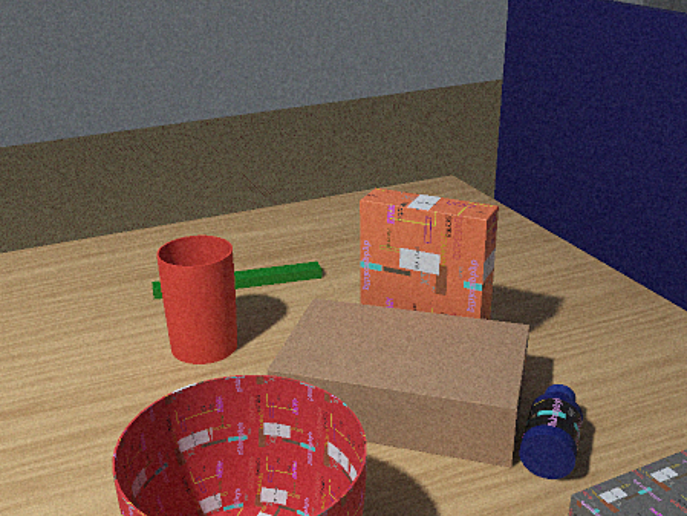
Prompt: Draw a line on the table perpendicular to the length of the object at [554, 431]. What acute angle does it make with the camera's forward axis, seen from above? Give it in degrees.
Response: 70

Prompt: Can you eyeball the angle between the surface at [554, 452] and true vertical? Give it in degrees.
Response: 0

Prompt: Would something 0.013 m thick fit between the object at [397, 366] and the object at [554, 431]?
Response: Nope.

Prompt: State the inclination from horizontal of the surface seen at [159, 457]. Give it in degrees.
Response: 84

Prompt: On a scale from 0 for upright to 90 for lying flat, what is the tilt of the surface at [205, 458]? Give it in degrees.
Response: 10

